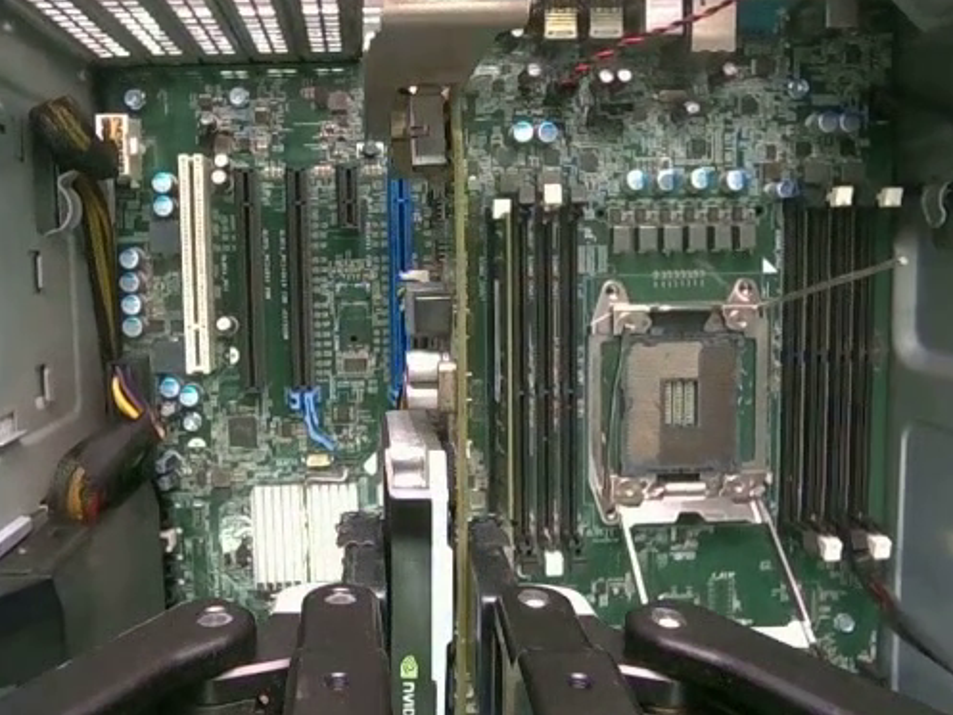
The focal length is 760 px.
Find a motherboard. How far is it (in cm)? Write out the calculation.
Location: (662, 188)
Edges: (145, 360), (884, 333)
Apparent size = √((884 - 145)² + (360 - 333)²) = 739 px
Real size ≈ 31.0 cm
Depth = focal length · real size / apparent size = 760 · 31.0 / 739 = 31.9 cm
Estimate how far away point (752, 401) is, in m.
0.318
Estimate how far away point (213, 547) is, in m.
0.317
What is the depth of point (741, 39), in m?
0.305
